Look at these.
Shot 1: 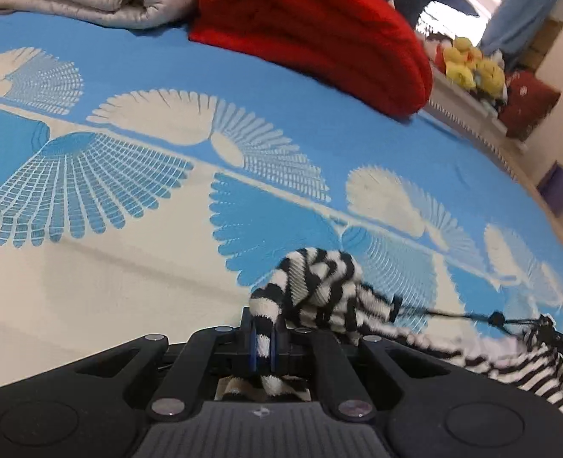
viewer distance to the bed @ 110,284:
17.6 cm
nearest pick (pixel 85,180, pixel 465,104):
Pixel 85,180
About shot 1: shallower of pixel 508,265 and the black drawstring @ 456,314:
The black drawstring @ 456,314
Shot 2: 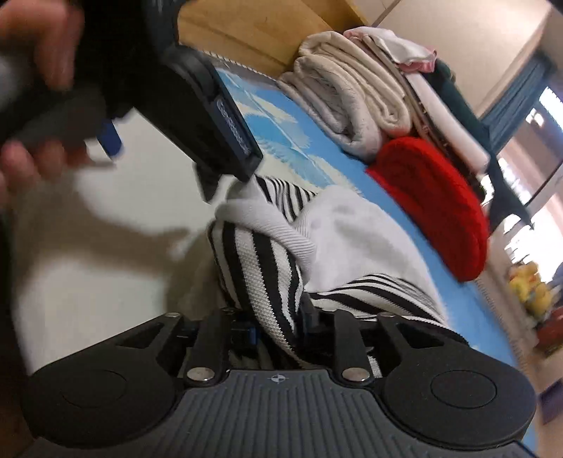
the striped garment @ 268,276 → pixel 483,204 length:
112.9 cm
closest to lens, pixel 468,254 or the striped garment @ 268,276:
The striped garment @ 268,276
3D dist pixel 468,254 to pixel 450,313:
29.0 cm
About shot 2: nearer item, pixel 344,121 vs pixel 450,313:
Pixel 450,313
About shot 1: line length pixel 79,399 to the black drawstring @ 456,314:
36.4 cm
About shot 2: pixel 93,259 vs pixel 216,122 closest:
Pixel 216,122
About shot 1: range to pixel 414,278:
32.3 cm
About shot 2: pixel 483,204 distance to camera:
84.0 cm
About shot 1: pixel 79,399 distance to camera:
5.1 cm
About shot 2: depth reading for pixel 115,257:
16.3 cm
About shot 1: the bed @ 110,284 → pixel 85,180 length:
9.9 cm
